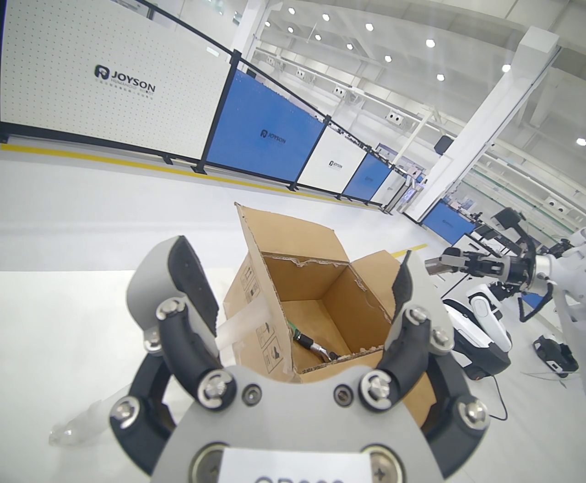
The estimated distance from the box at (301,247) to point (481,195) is 31.8 feet.
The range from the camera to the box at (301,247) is 1.8 feet.
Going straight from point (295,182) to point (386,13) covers 24.9 feet.
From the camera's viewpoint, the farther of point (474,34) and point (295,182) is point (474,34).
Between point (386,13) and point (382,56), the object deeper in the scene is point (382,56).
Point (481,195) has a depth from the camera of 24.6 feet.
